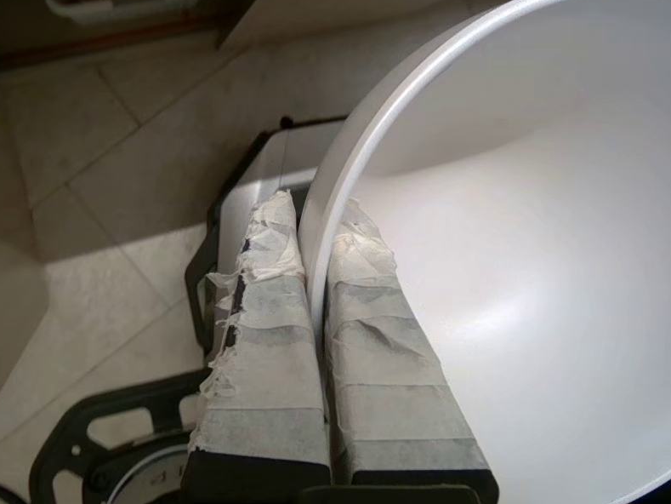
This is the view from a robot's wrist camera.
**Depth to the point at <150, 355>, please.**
Approx. 44.5 in

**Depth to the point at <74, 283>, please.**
Approx. 41.5 in

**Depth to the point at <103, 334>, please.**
Approx. 42.9 in

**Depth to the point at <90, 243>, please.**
Approx. 41.4 in

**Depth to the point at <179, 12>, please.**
Approx. 37.4 in

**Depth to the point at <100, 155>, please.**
Approx. 40.4 in

